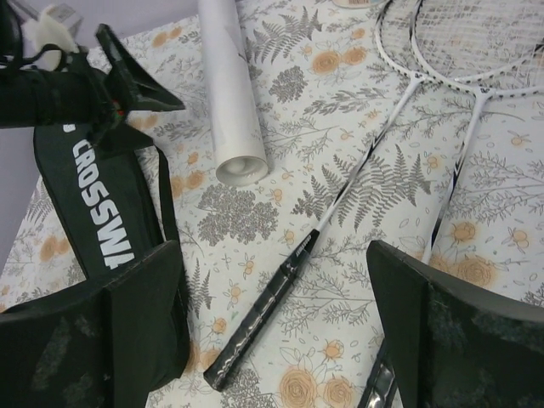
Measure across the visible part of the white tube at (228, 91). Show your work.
Physical span ≈ 6.0 cm
Edges: (207, 94), (251, 89)
Apparent span = √((251 − 207)² + (94 − 89)²) = 44 px
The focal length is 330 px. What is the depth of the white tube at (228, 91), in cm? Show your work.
Depth = focal length × physical span ÷ apparent span = 330 × 6.0 ÷ 44 = 45.0 cm
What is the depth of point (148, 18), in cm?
67.8
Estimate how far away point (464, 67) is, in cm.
37.6
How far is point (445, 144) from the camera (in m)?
0.357
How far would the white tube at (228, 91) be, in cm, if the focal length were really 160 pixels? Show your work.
Depth = focal length × physical span ÷ apparent span = 160 × 6.0 ÷ 44 = 21.8 cm
